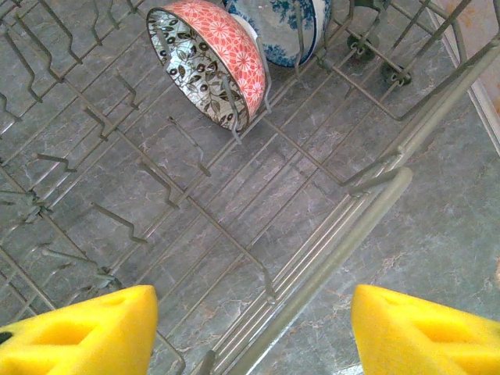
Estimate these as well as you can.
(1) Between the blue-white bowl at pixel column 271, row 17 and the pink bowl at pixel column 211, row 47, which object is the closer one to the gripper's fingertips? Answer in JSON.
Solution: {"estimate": "pink bowl"}
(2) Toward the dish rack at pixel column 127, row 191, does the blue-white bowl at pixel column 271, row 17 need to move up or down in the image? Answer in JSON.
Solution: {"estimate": "down"}
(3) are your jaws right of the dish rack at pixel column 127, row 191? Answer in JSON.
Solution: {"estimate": true}
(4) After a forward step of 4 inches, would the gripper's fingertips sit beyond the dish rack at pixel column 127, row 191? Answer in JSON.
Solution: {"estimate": false}
